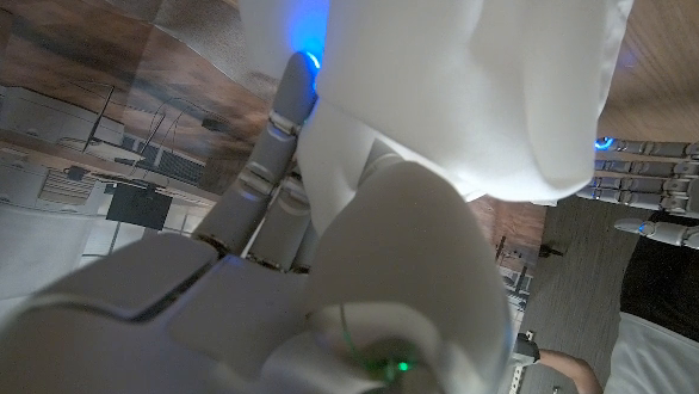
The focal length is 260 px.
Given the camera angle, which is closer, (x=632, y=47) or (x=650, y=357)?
(x=632, y=47)

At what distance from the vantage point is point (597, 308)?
1.374m

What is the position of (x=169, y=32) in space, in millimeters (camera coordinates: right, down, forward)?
(-280, -237, 432)

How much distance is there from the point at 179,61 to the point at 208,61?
0.136ft

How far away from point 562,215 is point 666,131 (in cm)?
147.7

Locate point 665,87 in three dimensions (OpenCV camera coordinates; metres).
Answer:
(0.397, -0.126, 0.330)

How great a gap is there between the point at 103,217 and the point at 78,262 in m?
0.070

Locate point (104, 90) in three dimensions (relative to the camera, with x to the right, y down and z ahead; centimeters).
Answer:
(-35.3, -14.2, 39.7)

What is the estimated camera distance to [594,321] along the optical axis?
1.370 meters

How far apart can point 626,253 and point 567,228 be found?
283 mm

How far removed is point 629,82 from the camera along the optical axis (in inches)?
13.42

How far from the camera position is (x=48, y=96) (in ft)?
1.240

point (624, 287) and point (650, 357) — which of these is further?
point (624, 287)

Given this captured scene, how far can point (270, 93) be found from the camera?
51.3 centimetres

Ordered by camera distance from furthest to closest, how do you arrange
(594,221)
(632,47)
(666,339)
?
(594,221), (666,339), (632,47)

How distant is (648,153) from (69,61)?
80.3 centimetres

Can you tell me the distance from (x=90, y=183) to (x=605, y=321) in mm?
2059

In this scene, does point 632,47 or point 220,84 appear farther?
point 220,84

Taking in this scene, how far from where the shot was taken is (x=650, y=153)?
0.348m

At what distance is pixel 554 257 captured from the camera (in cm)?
159.4

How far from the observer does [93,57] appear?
1.301 ft

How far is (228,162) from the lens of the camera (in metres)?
0.492

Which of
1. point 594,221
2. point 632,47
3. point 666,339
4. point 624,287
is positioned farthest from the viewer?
point 594,221
